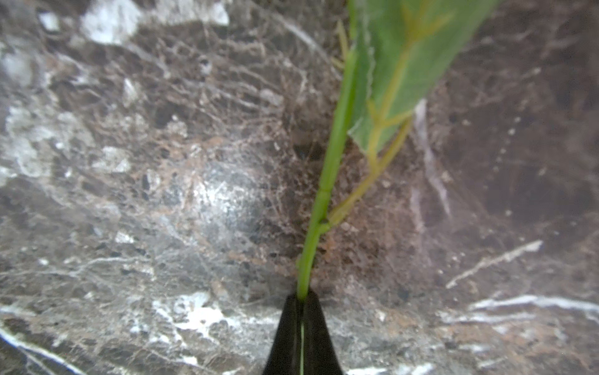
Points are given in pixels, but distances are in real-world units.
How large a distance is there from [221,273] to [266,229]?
0.030 metres

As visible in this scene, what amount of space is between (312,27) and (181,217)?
0.076 metres

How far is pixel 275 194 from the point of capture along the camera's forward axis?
0.078 metres

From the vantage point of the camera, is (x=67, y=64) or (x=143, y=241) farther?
(x=143, y=241)

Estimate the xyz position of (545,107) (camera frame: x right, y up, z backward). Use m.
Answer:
(0.076, 0.023, -0.064)

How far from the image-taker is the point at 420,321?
0.098 metres

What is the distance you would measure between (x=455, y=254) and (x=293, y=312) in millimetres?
68

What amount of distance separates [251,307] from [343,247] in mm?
52

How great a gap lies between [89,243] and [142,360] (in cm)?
7.4

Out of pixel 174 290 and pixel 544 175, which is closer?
pixel 544 175

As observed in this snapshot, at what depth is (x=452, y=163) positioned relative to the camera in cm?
7.1

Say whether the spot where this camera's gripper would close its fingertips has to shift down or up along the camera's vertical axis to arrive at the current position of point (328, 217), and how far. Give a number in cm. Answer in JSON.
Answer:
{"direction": "up", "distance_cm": 4.0}

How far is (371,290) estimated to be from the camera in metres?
0.092

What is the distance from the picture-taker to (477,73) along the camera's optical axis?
6.1 centimetres

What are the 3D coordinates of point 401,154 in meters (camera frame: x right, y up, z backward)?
(0.035, 0.010, -0.071)

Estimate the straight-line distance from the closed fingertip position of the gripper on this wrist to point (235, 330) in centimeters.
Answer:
3.7

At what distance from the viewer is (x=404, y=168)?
7.2 centimetres

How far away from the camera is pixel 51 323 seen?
109 mm

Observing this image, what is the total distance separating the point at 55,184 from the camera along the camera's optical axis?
80mm

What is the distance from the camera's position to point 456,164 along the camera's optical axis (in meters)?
0.071

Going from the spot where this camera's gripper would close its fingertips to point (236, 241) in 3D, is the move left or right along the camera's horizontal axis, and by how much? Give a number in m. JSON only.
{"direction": "left", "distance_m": 0.025}

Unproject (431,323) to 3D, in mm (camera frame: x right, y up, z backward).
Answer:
(63, -59, -99)

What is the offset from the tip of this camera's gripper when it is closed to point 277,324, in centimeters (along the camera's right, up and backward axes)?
(-1.0, -1.2, -0.8)

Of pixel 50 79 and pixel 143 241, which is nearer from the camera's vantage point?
pixel 50 79

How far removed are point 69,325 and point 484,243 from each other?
0.653 feet
